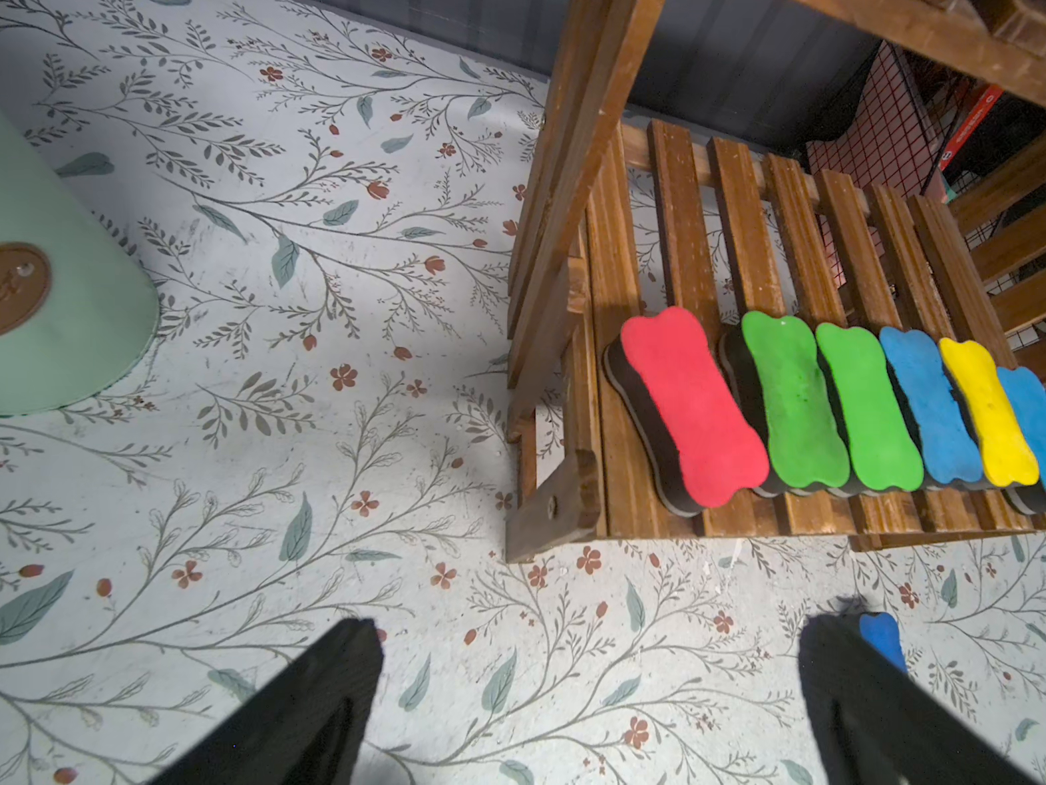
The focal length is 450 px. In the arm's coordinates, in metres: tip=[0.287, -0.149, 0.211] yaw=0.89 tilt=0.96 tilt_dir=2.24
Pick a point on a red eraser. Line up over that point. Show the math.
Red eraser: at (722, 453)
Going straight down, the gripper lands at: (481, 627)
Offset right in the picture ≈ 0.058 m
Offset up in the picture ≈ 0.052 m
Picture right, in the arm's axes = (cos(yaw), sin(yaw)) = (cos(0.89), sin(0.89)) = (0.629, 0.777)
Picture up, in the arm's axes = (-sin(yaw), cos(yaw)) = (-0.777, 0.629)
Move = offset right * picture right + offset up * picture up = 0.058 * (0.629, 0.777) + 0.052 * (-0.777, 0.629) = (-0.004, 0.078) m
New position = tip + move = (0.287, -0.149) + (-0.004, 0.078) = (0.283, -0.071) m
Length of the move = sqrt((-0.004)^2 + 0.078^2) = 0.078 m
Already lined up (within 0.02 m)? 0.078 >= 0.02, so no
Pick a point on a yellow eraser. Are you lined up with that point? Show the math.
Yellow eraser: at (1011, 464)
Going straight down, the gripper lands at: (481, 627)
Offset right in the picture ≈ 0.211 m
Offset up in the picture ≈ 0.062 m
Picture right, in the arm's axes = (cos(yaw), sin(yaw)) = (cos(0.89), sin(0.89)) = (0.629, 0.777)
Picture up, in the arm's axes = (-sin(yaw), cos(yaw)) = (-0.777, 0.629)
Move = offset right * picture right + offset up * picture up = 0.211 * (0.629, 0.777) + 0.062 * (-0.777, 0.629) = (0.085, 0.203) m
New position = tip + move = (0.287, -0.149) + (0.085, 0.203) = (0.372, 0.054) m
Length of the move = sqrt(0.085^2 + 0.203^2) = 0.220 m
Lined up (within 0.02 m)? 0.220 >= 0.02, so no
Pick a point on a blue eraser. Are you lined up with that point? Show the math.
Blue eraser: at (877, 625)
Going straight down, the gripper lands at: (481, 627)
Offset right in the picture ≈ 0.280 m
Offset up in the picture ≈ 0.001 m
Picture right, in the arm's axes = (cos(yaw), sin(yaw)) = (cos(0.89), sin(0.89)) = (0.629, 0.777)
Picture up, in the arm's axes = (-sin(yaw), cos(yaw)) = (-0.777, 0.629)
Move = offset right * picture right + offset up * picture up = 0.280 * (0.629, 0.777) + 0.001 * (-0.777, 0.629) = (0.175, 0.218) m
New position = tip + move = (0.287, -0.149) + (0.175, 0.218) = (0.462, 0.069) m
Length of the move = sqrt(0.175^2 + 0.218^2) = 0.280 m
Lined up (within 0.02 m)? 0.280 >= 0.02, so no
